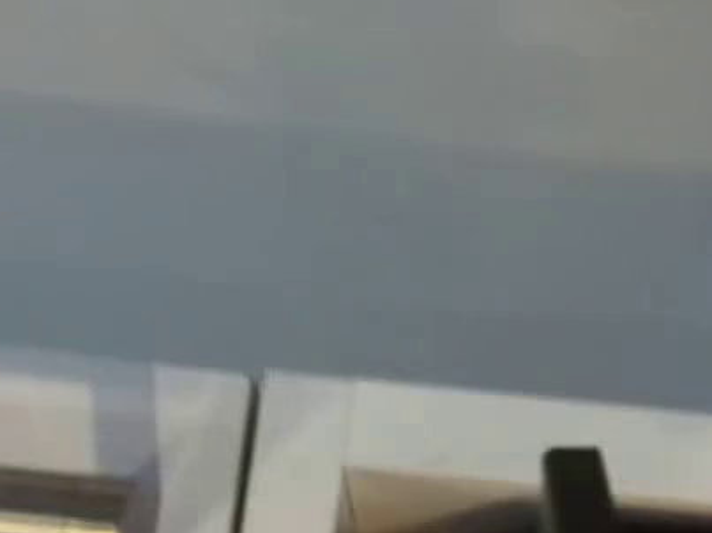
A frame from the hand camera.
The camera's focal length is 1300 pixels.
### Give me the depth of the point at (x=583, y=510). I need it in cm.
That's 14.3 cm.

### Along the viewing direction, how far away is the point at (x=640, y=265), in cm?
Depth: 70.3 cm.

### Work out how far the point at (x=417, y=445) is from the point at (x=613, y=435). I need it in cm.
approx 4.2 cm

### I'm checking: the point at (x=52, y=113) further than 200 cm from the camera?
no

